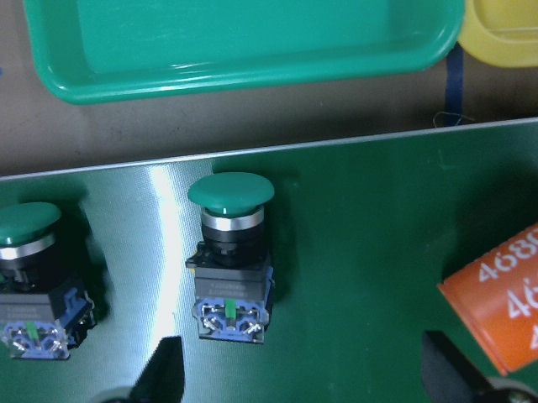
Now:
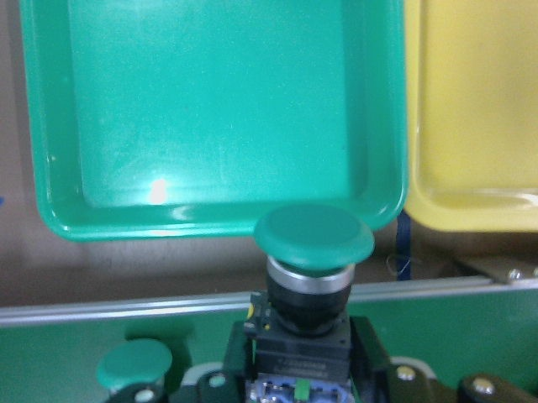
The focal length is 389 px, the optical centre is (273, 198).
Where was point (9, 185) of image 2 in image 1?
[7, 57]
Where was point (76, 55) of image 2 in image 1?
out of view
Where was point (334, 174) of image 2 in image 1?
[370, 13]
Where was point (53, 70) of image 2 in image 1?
out of view
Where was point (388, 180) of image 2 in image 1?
[439, 8]
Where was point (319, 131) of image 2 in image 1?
out of view
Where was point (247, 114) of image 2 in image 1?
out of view
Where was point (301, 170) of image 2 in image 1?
[331, 11]
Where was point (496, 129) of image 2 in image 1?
out of view
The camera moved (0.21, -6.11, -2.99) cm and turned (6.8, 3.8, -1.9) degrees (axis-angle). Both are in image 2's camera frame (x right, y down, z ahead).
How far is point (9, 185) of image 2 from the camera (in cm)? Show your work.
In image 1: (7, 57)
Lens distortion: small
Corrected for the turn = (7, 57) rotated by (-6.8, -3.8, 1.9) degrees = (-17, 93)
Parallax in y = 93 - 185 = -92 px
Pixels from centre = 93 - 198 = -105 px
Depth = (focal length * move down - pixels from centre * move ahead) / parallax = (389 * (-6.11) - (-105) * (-2.99)) / (-92) = (-2376.79 - 313.95) / (-92) = -2690.74 / (-92) = 29.2 cm
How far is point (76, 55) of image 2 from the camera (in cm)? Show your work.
In image 1: out of view, so can't triangulate
Depth ≈ 27.2 cm
